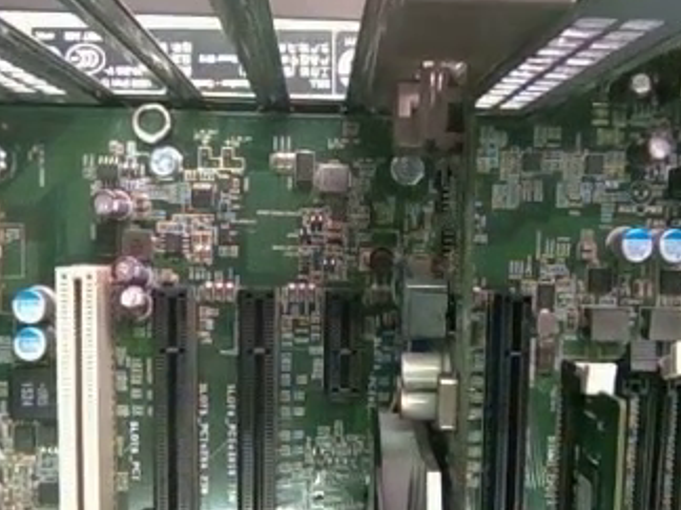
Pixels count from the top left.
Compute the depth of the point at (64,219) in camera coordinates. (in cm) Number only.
20.2
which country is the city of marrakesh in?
morocco
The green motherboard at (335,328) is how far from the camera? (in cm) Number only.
20.2
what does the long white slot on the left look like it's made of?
plastic
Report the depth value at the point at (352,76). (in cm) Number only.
16.7
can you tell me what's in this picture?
it's a close look inside a computer, with a green circuit board covered in slots, capacitors and other small parts, and slotted metal along the top.
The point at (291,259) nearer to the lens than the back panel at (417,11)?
no
